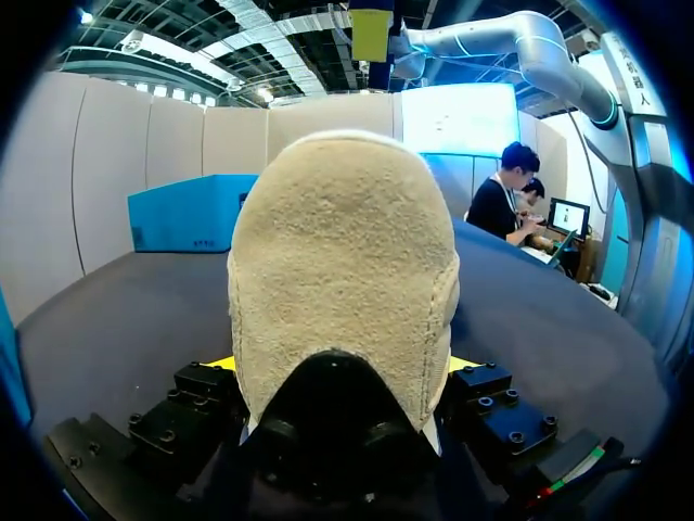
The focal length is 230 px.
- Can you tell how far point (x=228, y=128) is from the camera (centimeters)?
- ~203.0 centimeters
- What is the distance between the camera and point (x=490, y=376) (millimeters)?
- ~63 millimeters
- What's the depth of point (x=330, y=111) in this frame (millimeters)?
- ~2068 millimeters
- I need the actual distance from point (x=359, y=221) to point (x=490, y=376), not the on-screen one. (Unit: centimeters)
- ~7.0 centimeters
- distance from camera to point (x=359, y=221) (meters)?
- ~0.054 meters
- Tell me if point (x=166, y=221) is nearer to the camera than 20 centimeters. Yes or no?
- no
